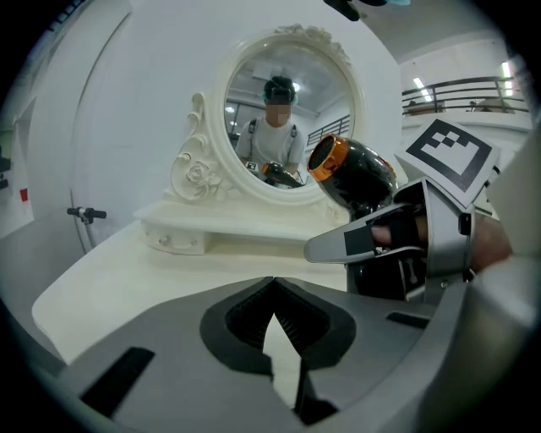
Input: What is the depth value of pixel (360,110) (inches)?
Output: 13.1 inches
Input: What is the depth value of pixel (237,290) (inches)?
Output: 3.1 inches
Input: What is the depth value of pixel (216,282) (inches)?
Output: 9.1 inches
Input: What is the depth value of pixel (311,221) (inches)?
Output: 17.2 inches
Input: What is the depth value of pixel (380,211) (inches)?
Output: 3.0 inches
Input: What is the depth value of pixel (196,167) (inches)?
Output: 12.0 inches
